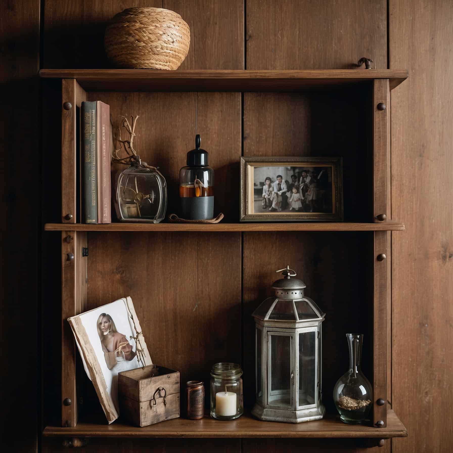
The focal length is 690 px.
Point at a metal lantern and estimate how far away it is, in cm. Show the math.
Position in the image: (288, 354)
Edge pixels: (288, 266), (288, 422)
Apparent span = 422 - 266 = 156 px
Actual span: about 31.2 cm
Depth = focal length * actual span / apparent span = 690 * 31.2 / 156 = 138.0 cm
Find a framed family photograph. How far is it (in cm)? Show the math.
Position in the image: (291, 189)
Edge pixels: (240, 189), (342, 189)
Apparent span = 342 - 240 = 102 px
Actual span: about 20.9 cm
Depth = focal length * actual span / apparent span = 690 * 20.9 / 102 = 141.4 cm
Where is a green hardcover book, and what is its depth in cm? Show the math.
Position in the image: (89, 163)
Edge pixels: (89, 102), (90, 223)
Apparent span = sqrt((90 - 89)^2 + (223 - 102)^2) = 121 px
Actual span: about 23.3 cm
Depth = focal length * actual span / apparent span = 690 * 23.3 / 121 = 132.9 cm
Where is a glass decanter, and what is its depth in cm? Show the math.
Position in the image: (353, 387)
Edge pixels: (352, 423), (354, 333)
Apparent span = sqrt((354 - 352)^2 + (423 - 333)^2) = 90 px
Actual span: about 17.7 cm
Depth = focal length * actual span / apparent span = 690 * 17.7 / 90 = 135.7 cm
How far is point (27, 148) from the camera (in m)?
1.46
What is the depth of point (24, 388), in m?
1.46
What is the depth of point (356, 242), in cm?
146.8
